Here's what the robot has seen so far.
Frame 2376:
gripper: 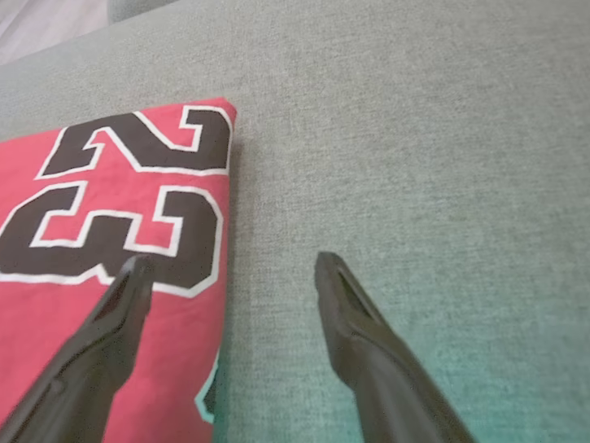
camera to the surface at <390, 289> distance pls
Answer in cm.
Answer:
13.1 cm
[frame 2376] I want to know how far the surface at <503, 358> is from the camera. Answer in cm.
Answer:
11.7 cm
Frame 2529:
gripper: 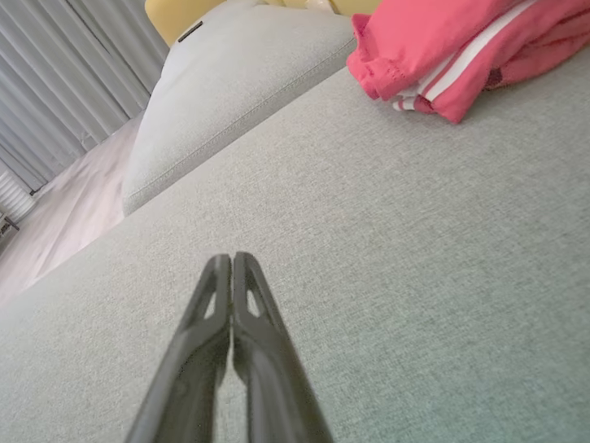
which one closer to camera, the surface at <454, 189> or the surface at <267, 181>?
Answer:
the surface at <454, 189>
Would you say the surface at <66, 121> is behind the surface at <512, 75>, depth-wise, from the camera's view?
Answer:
yes
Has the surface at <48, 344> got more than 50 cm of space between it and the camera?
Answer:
no
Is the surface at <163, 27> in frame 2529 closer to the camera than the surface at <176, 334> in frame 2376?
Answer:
no
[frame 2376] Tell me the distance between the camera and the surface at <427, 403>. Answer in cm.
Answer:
6.7 cm
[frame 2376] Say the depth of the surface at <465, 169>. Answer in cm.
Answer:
15.0 cm
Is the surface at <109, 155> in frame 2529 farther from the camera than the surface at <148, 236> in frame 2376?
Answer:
yes
